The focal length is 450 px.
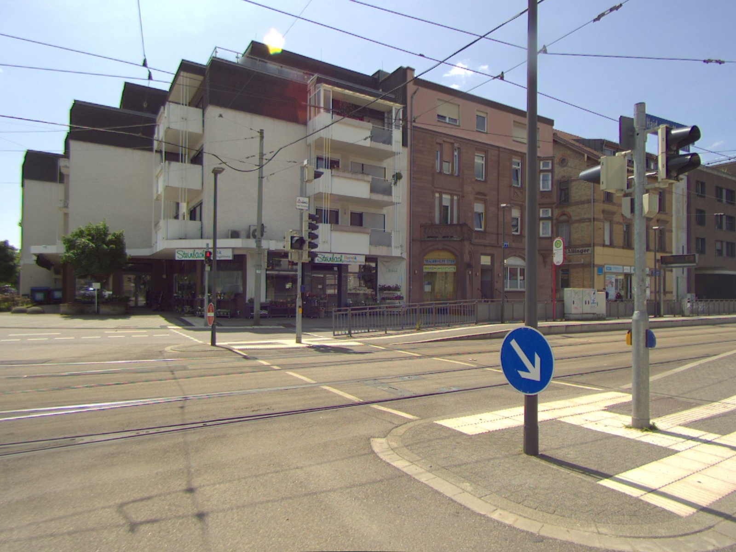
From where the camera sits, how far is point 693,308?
28003 millimetres

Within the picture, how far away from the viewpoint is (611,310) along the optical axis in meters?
23.4

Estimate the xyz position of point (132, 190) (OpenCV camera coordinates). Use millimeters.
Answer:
(-15279, -5332, 29028)

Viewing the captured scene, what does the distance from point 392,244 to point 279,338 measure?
13724 mm

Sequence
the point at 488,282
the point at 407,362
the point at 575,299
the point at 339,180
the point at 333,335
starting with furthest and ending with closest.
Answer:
1. the point at 488,282
2. the point at 339,180
3. the point at 575,299
4. the point at 333,335
5. the point at 407,362

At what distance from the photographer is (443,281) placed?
29.5m

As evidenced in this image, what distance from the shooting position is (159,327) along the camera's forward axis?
1652cm

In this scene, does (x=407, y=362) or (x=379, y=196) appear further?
(x=379, y=196)

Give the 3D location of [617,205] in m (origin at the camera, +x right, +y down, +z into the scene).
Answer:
(2.75, -0.75, 5.09)

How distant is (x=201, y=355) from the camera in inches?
382

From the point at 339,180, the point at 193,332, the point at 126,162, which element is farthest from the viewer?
the point at 126,162

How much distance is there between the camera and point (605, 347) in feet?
39.9

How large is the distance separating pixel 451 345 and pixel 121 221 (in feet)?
82.5

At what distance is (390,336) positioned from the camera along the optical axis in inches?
541

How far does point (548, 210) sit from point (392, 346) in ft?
90.7

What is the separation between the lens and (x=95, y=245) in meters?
22.8

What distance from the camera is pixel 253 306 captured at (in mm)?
20092

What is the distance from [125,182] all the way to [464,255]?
72.7ft

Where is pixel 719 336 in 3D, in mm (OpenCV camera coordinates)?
(11590, 1939, 15233)

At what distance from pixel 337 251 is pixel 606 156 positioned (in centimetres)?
1914

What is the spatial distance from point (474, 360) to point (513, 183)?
2679cm

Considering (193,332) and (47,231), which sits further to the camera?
(47,231)

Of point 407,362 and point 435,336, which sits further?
point 435,336
